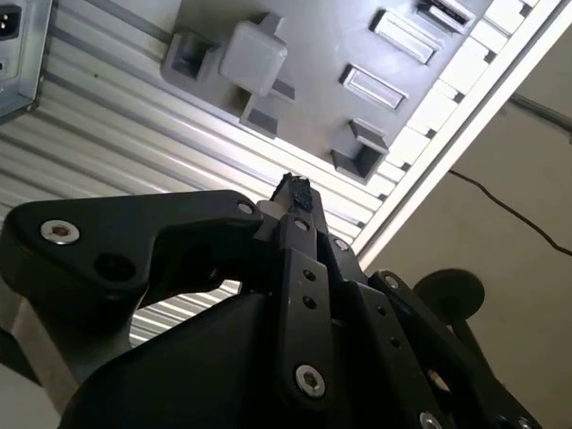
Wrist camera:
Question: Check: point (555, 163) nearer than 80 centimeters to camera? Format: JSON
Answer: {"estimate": false}

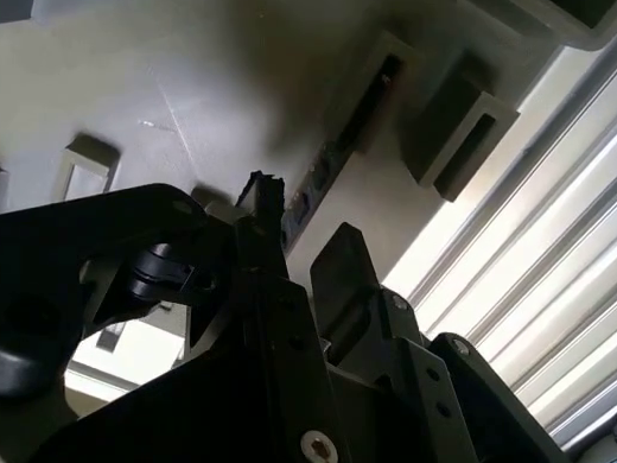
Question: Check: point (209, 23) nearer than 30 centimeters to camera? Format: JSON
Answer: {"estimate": true}

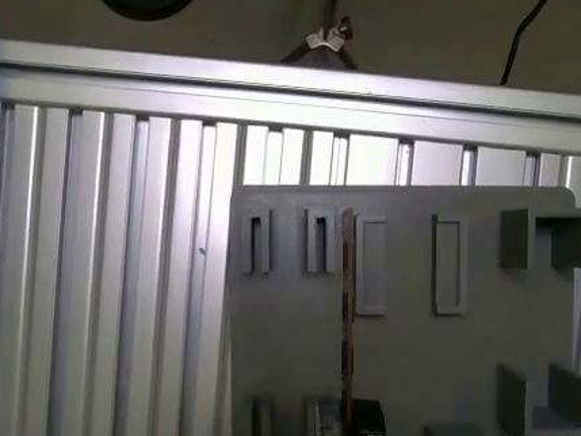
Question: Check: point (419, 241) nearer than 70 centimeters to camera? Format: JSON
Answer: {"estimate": true}

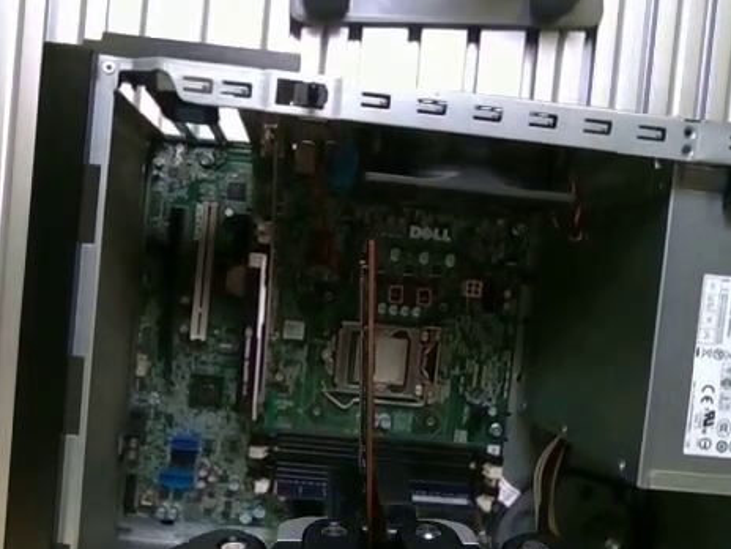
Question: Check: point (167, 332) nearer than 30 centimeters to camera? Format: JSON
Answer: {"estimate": false}

